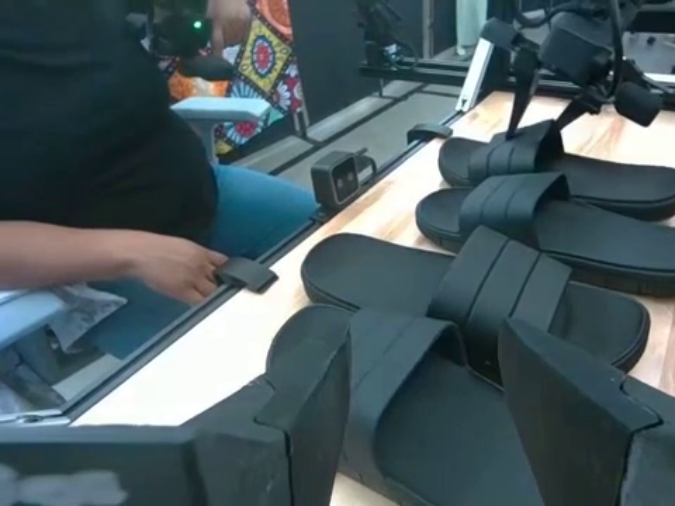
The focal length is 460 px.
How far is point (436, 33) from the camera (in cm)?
429.6
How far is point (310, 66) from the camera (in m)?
2.915
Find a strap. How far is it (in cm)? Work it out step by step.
Pixel: (502, 281)
Endpoints: (444, 278), (546, 329)
Apparent size = sqrt((546 - 444)^2 + (329 - 278)^2) = 114 px
Actual size ≈ 6.8 cm
Depth = focal length * actual size / apparent size = 460 * 6.8 / 114 = 27.4 cm
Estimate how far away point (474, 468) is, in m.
0.226
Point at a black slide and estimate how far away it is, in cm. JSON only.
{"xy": [630, 255], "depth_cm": 35.6}
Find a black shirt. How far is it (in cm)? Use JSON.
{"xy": [65, 148], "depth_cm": 50.3}
